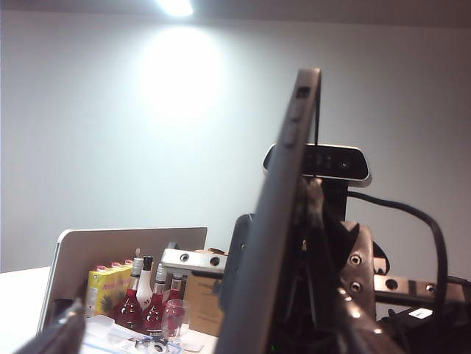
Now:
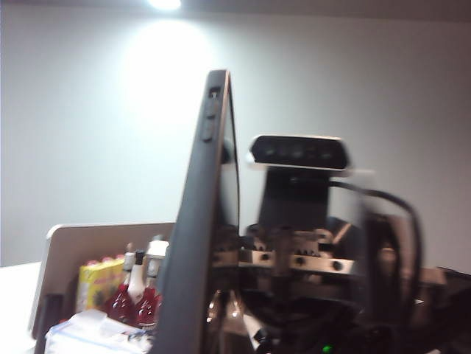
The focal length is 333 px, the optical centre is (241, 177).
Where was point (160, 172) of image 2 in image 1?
[168, 177]
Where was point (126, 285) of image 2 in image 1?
[134, 290]
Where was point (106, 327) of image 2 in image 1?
[113, 333]
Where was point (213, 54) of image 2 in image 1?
[223, 60]
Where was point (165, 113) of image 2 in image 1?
[175, 118]
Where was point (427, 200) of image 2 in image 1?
[438, 208]
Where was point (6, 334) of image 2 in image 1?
[14, 338]
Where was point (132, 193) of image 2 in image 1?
[141, 198]
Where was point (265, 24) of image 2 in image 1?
[275, 31]
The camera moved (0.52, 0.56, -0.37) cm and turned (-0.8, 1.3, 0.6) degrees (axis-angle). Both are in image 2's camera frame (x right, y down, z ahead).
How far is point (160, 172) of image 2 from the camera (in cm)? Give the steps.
Match in image 1: (168, 177)
Lens distortion: small
With the camera's turn undone = (168, 177) rotated by (0.8, -1.3, -0.6) degrees = (160, 173)
Parallax in y = 173 - 172 = 1 px, too small to triangulate
Estimated depth ≈ 216.7 cm
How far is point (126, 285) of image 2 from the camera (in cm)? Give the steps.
Match in image 1: (134, 290)
Lens distortion: small
With the camera's turn undone = (134, 290) rotated by (0.8, -1.3, -0.6) degrees = (127, 287)
Parallax in y = 287 - 285 = 2 px, too small to triangulate
Estimated depth ≈ 105.2 cm
